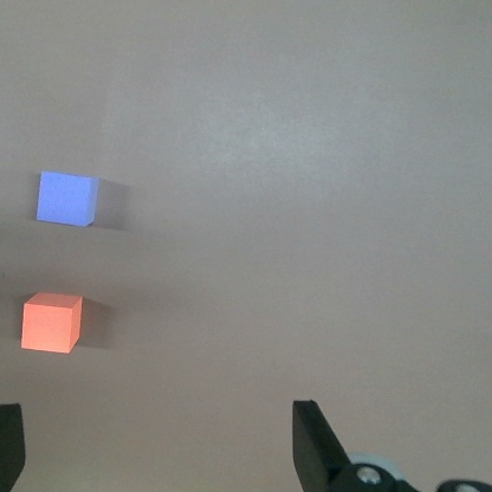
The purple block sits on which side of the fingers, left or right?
Left
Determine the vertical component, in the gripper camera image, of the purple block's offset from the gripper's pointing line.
2.6 inches up
